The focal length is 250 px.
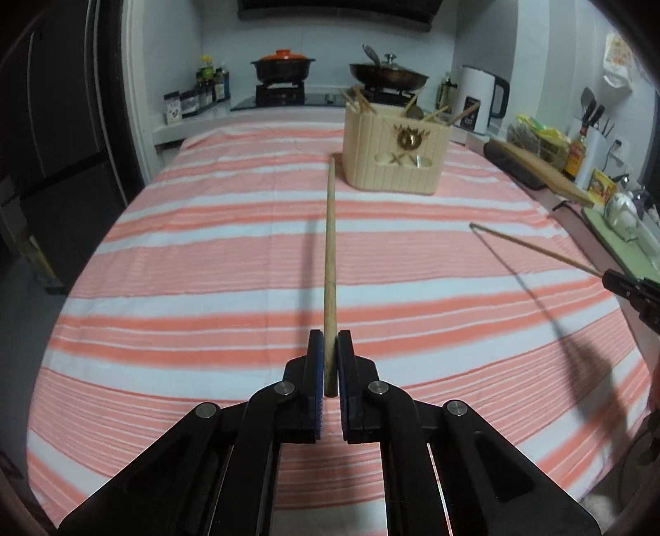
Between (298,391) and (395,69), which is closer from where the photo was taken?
(298,391)

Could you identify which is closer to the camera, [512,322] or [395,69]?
[512,322]

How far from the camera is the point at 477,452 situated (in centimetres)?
4.8

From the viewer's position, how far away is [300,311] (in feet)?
0.731

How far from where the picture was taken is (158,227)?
300 mm

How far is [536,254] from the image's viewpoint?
1.007ft

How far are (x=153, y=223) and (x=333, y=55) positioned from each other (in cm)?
117.1

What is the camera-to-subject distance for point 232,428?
6.1 centimetres

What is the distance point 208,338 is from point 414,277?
0.210m

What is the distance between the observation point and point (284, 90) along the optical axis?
767 millimetres

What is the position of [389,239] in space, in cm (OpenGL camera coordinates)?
(7.5, 4.1, -30.2)

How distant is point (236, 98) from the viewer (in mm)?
935

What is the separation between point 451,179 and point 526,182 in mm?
238

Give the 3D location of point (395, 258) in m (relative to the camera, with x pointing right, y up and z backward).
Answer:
(0.076, 0.016, -0.279)

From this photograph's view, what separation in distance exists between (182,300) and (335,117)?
648 millimetres

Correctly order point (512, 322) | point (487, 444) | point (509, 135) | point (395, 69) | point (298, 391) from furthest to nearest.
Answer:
point (509, 135) > point (395, 69) > point (512, 322) > point (298, 391) > point (487, 444)

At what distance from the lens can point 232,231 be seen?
0.981ft
